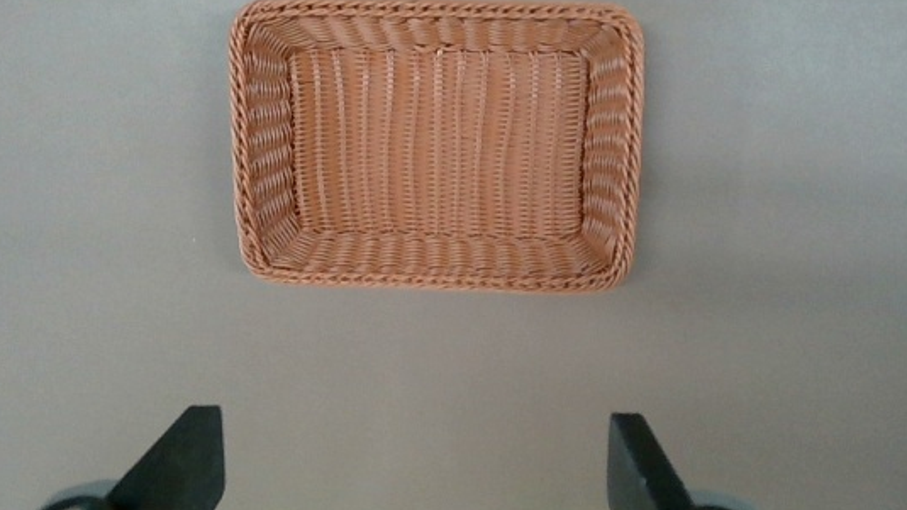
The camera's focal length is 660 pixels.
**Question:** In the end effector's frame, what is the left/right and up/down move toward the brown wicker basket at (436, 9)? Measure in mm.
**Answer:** left: 8 millimeters, up: 186 millimeters

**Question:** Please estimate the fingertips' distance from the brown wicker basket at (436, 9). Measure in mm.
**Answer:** 437 millimeters

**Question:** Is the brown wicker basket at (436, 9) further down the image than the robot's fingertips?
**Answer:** no

